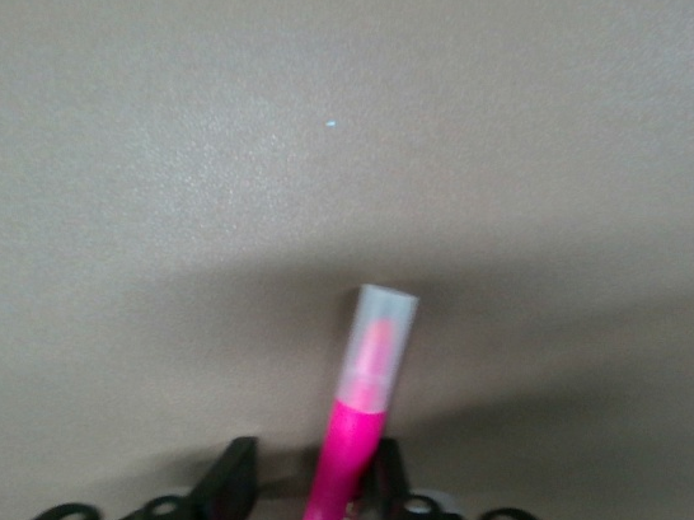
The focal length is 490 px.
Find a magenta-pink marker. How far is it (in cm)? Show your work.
Position in the image: (384, 312)
Opposite edges: (327, 430), (376, 443)
Apparent size = sqrt((376 - 327)^2 + (443 - 430)^2) = 51 px
True size: about 1.4 cm
Distance from the camera = focal length * true size / apparent size = 490 * 1.4 / 51 = 13.5 cm
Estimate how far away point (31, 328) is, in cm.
14.6
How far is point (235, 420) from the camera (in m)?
0.15
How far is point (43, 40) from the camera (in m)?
0.14
